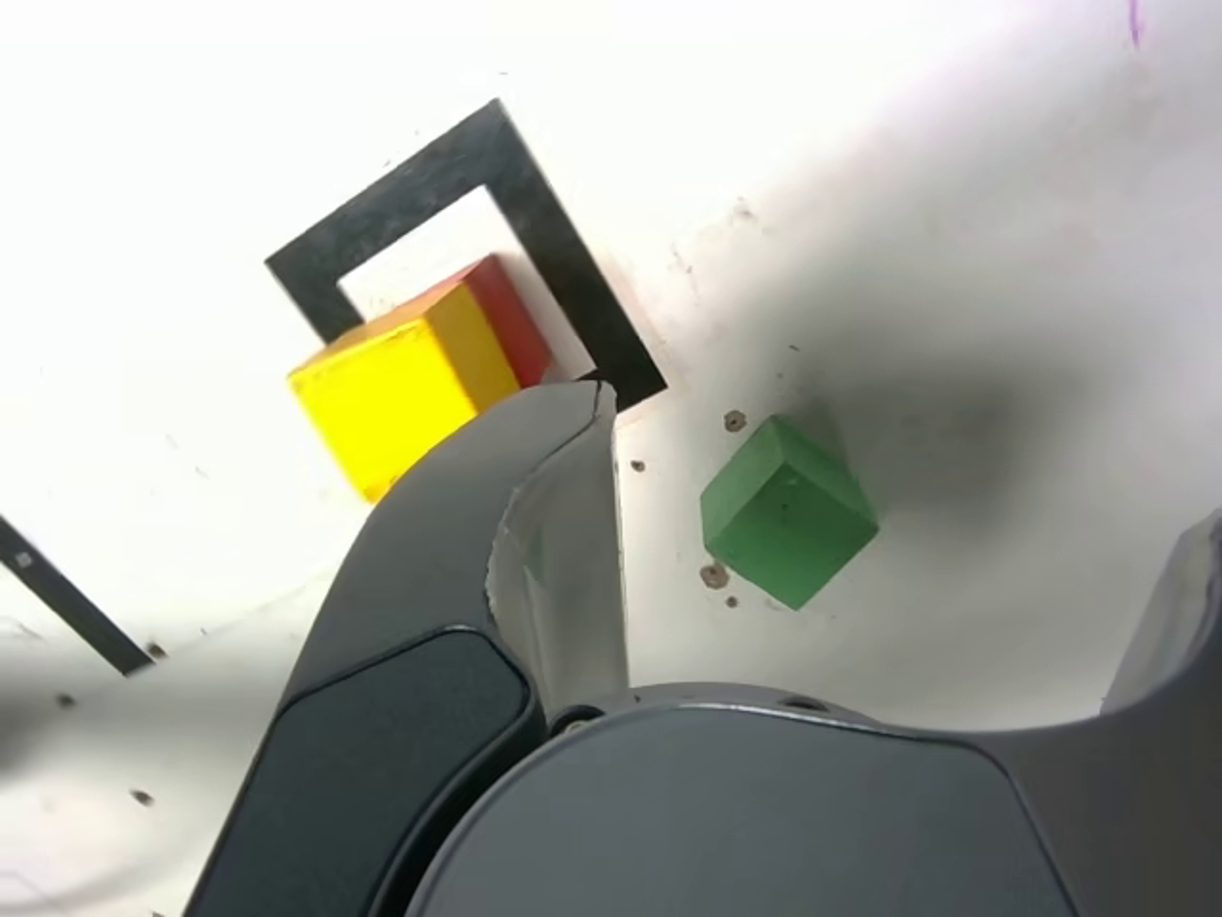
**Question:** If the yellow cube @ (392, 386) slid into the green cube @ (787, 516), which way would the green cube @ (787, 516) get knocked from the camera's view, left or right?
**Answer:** right

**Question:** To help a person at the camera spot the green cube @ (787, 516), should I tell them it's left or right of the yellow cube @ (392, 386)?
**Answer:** right

